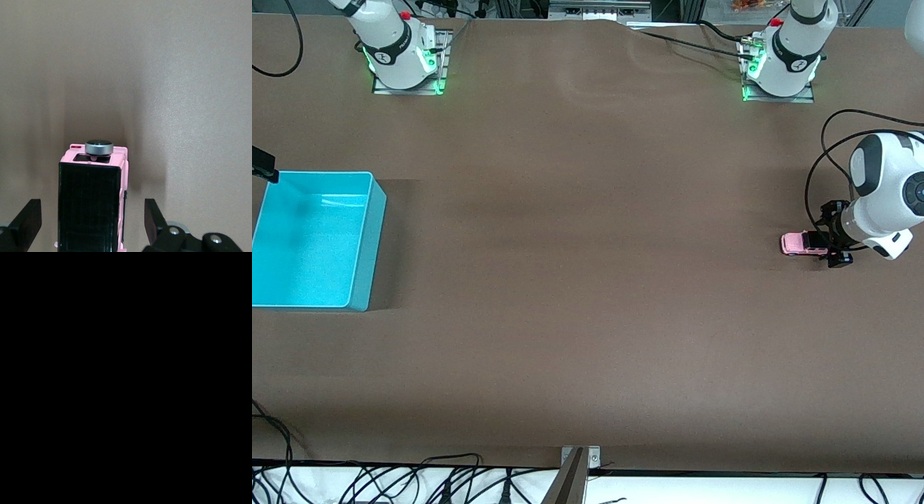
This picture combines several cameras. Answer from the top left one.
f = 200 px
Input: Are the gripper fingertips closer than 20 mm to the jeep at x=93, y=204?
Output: no
